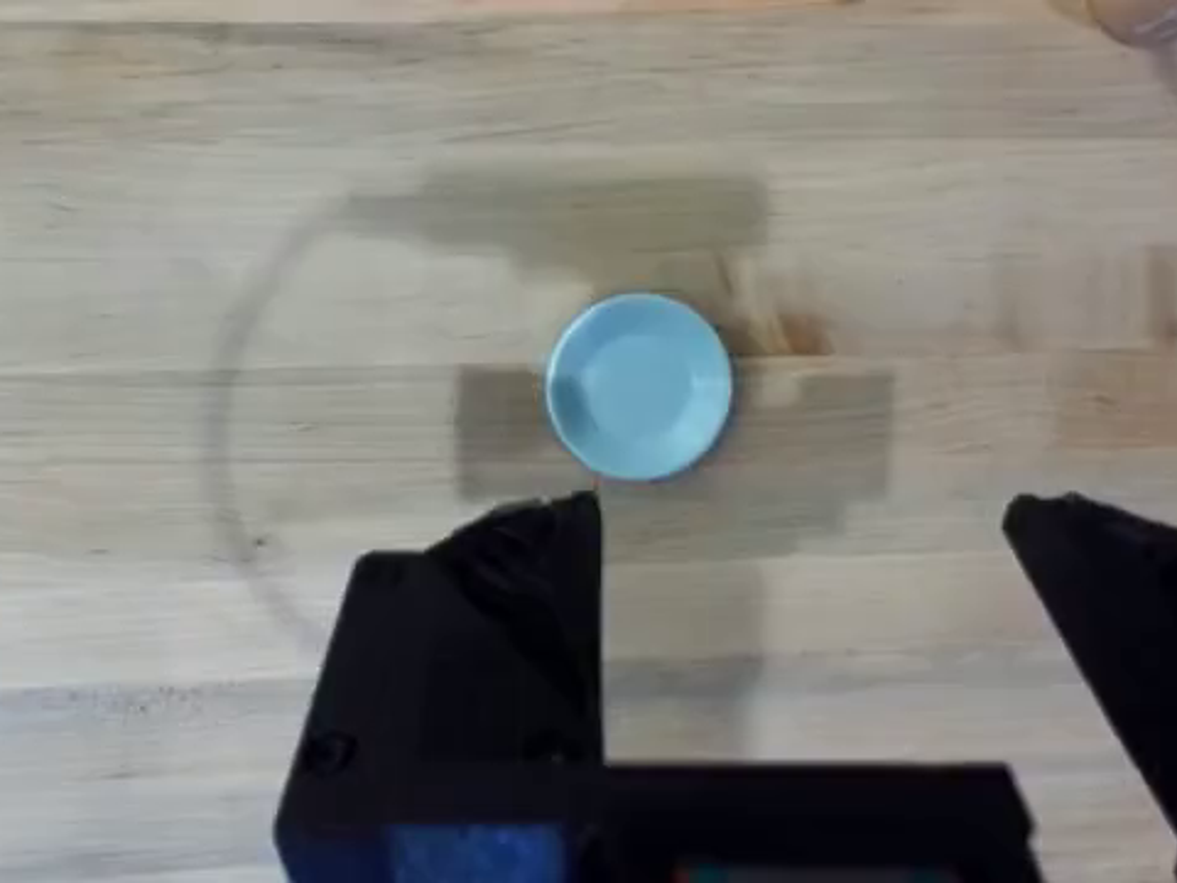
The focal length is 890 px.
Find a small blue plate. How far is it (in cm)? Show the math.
Position in the image: (641, 388)
Edge pixels: (543, 386), (734, 386)
Span in pixels = 734 - 543 = 191 px
Real span: about 8.2 cm
Distance from the camera = focal length * real span / span in pixels = 890 * 8.2 / 191 = 38.2 cm
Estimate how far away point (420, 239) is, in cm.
37.5
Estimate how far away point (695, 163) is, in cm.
37.8
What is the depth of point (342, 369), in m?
0.382
